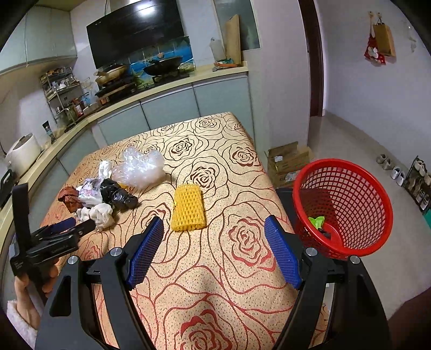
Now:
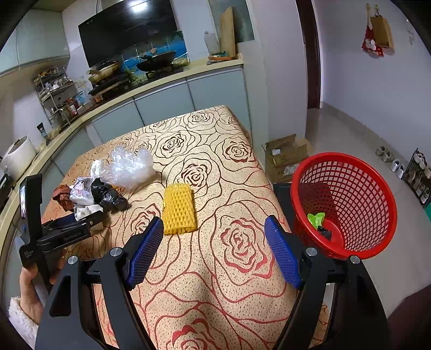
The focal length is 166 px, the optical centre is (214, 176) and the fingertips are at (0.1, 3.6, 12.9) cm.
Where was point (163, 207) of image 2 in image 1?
[174, 206]
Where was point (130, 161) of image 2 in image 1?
[142, 161]
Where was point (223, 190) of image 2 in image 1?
[230, 191]
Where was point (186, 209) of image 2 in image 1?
[196, 207]
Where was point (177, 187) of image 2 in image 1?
[187, 188]
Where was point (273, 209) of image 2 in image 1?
[276, 209]
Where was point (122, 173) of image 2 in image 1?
[134, 173]
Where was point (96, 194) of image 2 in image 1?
[105, 194]
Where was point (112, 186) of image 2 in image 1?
[121, 186]
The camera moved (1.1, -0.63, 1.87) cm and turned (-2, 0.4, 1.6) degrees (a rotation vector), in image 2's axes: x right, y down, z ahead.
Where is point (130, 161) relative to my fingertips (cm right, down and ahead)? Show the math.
Match in image 1: (142, 161)
Lens distortion: too large to triangulate
Estimated depth ≈ 26.3 cm
Right of the camera ≈ -14.5 cm
Down from the camera ≈ -2.7 cm
From the fingertips = (right, down, depth) - fingertips = (-14.5, -2.7, 26.3) - (0.1, 3.6, 12.9) = (-14.6, -6.3, 13.4) cm
Between the fingers? no
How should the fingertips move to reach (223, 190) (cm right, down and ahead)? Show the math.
Match in image 1: (230, 191)
Lens distortion: small
With the camera's turn undone = (230, 191) rotated by (2, -0.4, -1.6) degrees = (229, 185)
Shift in x = 229 - 223 = 6 px, too small to triangulate
Estimated depth ≈ 24.5 cm
Right of the camera = (x - centre x) · depth / focal length = (223 - 214) · 24.5 / 166 = 1.3 cm
Down from the camera = (y - centre y) · depth / focal length = (190 - 176) · 24.5 / 166 = 2.1 cm
From the fingertips = (right, down, depth) - fingertips = (1.3, 2.1, 24.5) - (0.1, 3.6, 12.9) = (1.2, -1.5, 11.6) cm
Between the fingers? no
